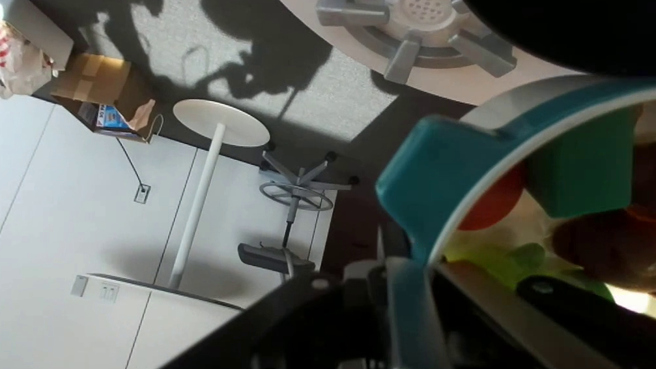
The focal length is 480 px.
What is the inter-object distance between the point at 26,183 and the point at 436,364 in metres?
3.468

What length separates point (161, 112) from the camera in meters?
2.876

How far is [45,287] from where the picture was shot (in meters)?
2.837

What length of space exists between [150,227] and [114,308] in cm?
55.1

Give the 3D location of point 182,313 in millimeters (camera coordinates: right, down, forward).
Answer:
(-931, 824, 3018)

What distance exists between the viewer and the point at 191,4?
6.044 ft

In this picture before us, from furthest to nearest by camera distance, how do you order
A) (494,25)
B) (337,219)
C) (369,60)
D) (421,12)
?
(337,219)
(369,60)
(421,12)
(494,25)

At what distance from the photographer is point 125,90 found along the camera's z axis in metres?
2.411

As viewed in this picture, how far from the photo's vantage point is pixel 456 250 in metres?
0.163

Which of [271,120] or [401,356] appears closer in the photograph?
[401,356]

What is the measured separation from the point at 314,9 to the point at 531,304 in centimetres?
29.3

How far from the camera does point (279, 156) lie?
3.320 meters

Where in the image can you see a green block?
[584,172]

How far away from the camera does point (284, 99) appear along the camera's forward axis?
2.464m

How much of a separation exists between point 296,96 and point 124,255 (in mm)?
1586

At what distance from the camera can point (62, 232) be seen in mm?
2952

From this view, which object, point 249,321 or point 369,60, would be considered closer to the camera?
point 249,321

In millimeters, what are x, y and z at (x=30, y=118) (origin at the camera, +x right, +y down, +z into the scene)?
(-1955, -430, 3096)
